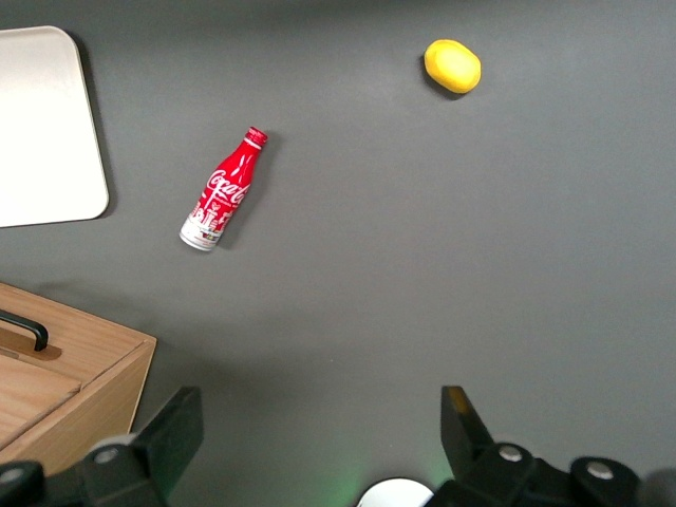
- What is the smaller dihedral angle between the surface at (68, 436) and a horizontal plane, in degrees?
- Approximately 90°
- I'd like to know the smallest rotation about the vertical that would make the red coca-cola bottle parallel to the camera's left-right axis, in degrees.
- Approximately 56°
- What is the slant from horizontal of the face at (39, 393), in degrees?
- Approximately 86°
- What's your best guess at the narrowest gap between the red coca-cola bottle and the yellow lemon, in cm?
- Approximately 23.6 cm
